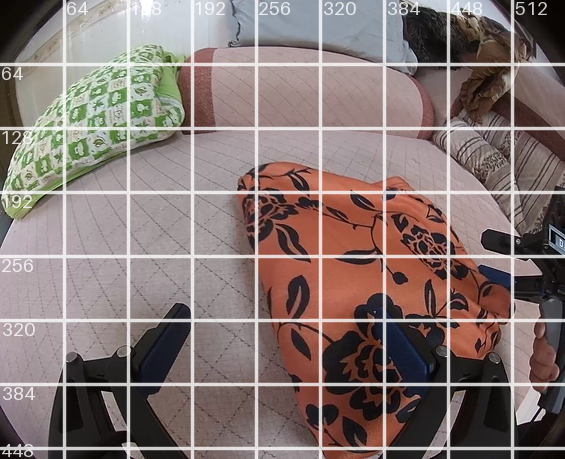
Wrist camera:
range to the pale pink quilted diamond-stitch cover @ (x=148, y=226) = 227 millimetres
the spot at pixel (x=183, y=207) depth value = 252 millimetres
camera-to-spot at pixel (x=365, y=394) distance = 86 millimetres
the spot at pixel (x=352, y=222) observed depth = 169 millimetres
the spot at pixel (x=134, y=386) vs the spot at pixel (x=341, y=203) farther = the spot at pixel (x=341, y=203)
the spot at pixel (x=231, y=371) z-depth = 142 millimetres
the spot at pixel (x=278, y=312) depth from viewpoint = 131 millimetres
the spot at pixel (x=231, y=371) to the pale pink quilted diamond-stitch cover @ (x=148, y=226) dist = 190 millimetres
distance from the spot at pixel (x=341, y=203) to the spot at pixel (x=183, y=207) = 189 millimetres
